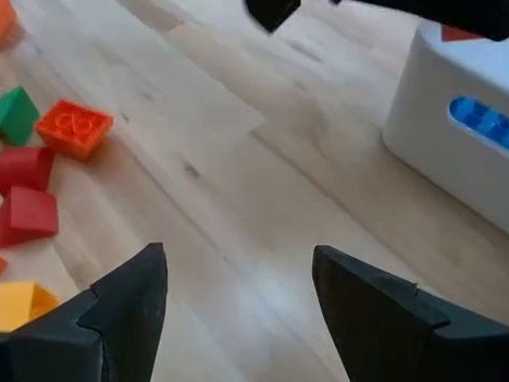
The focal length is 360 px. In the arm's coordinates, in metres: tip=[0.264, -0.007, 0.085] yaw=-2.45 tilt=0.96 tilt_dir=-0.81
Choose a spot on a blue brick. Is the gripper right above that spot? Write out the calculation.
Blue brick: at (499, 124)
Where the gripper would land: (247, 334)
Error right in the image ≈ 0.132 m
Error up in the image ≈ 0.086 m
Image right, in the arm's axes = (cos(yaw), sin(yaw)) = (cos(-2.45), sin(-2.45)) = (-0.770, -0.638)
Image up, in the arm's axes = (-sin(yaw), cos(yaw)) = (0.638, -0.770)
Move = error right · image right + error up · image up = 0.132 · (-0.770, -0.638) + 0.086 · (0.638, -0.770) = (-0.047, -0.150) m
New position = tip + move = (0.264, -0.007) + (-0.047, -0.150) = (0.217, -0.157) m
Distance to move = √((-0.047)² + (-0.150)²) = 0.157 m
Lined up (within 0.02 m)? 0.157 ≥ 0.02, so no
